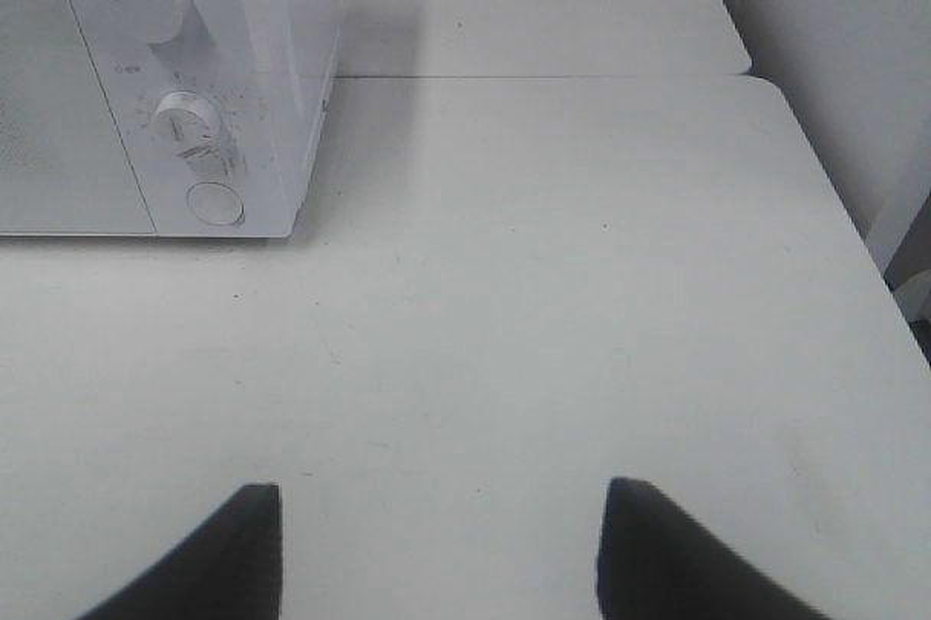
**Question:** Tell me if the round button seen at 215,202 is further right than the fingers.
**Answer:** No

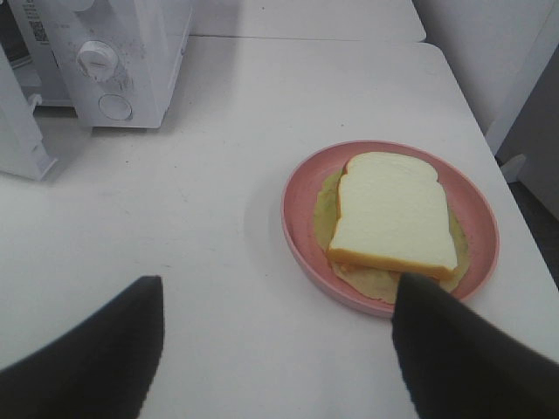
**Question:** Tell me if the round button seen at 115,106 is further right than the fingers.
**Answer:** No

